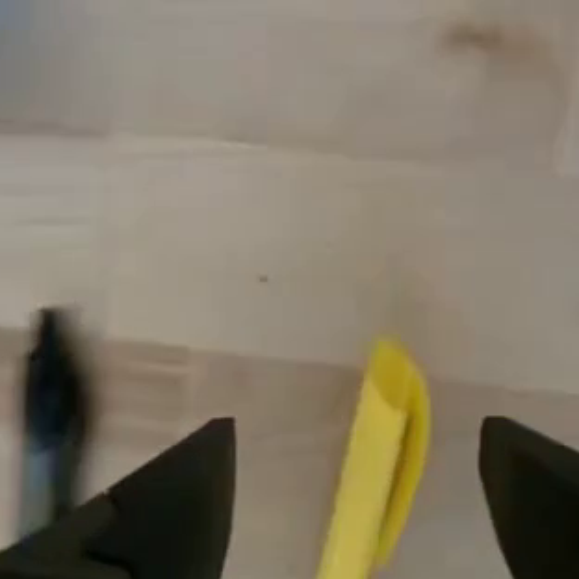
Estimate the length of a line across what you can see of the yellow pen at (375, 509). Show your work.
True span ≈ 1.9 cm
Edge pixels: (332, 499), (404, 517)
Span in the image = √((404 − 332)² + (517 − 499)²) = 74 px
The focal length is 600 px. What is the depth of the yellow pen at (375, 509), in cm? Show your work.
Distance = focal length × true span / span in the image = 600 × 1.9 / 74 = 15.4 cm
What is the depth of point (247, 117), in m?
0.137
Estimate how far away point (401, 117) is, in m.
0.134
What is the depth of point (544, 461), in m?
0.082
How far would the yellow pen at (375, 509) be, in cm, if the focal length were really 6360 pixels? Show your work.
Distance = focal length × true span / span in the image = 6360 × 1.9 / 74 = 163.3 cm
